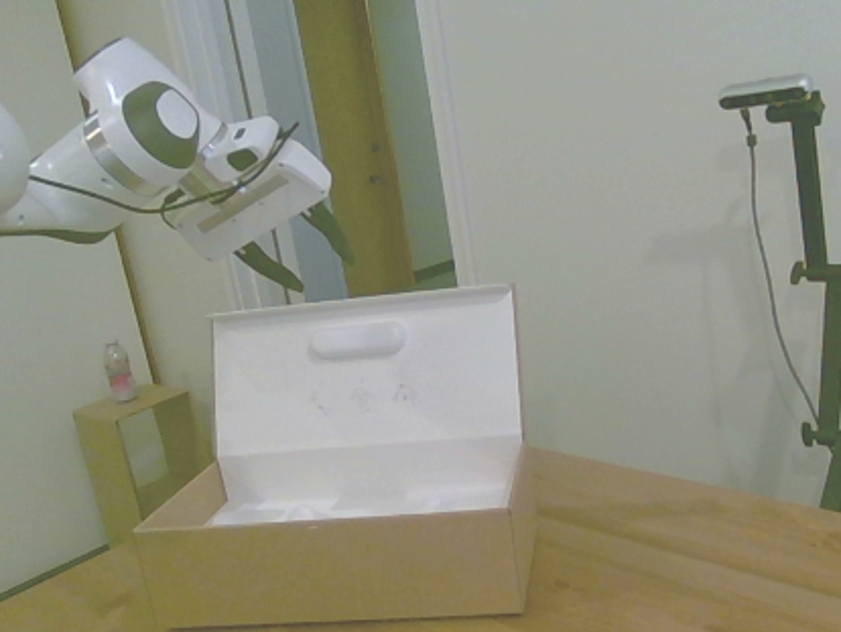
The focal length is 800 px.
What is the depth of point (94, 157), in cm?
75.4
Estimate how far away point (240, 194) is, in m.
0.918
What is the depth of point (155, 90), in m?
0.776
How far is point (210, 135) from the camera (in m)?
0.865
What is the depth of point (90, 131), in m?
0.755
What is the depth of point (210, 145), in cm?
86.4
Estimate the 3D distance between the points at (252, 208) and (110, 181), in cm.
18.3
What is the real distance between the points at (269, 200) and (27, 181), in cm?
24.4
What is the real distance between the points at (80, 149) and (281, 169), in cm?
20.1
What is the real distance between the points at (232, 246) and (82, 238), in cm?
18.7
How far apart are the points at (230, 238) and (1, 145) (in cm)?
39.4
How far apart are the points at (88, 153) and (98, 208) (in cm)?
5.5
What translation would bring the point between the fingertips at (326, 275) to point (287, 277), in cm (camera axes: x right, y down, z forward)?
-4.8, 0.3, -0.3
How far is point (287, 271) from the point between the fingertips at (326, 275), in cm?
5.0
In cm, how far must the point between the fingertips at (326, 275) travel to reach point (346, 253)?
5.2
